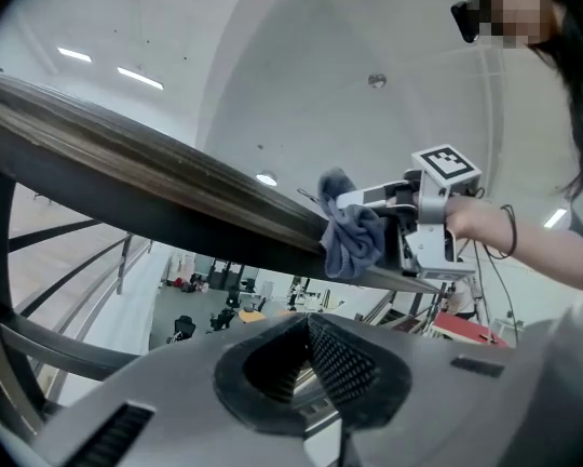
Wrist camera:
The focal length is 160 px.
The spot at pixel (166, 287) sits 644.2 centimeters from the camera.
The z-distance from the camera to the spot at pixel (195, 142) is 295.8 centimeters.
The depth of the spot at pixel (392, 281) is 46.7 centimeters.
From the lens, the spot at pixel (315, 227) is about 22.3 centimeters away.
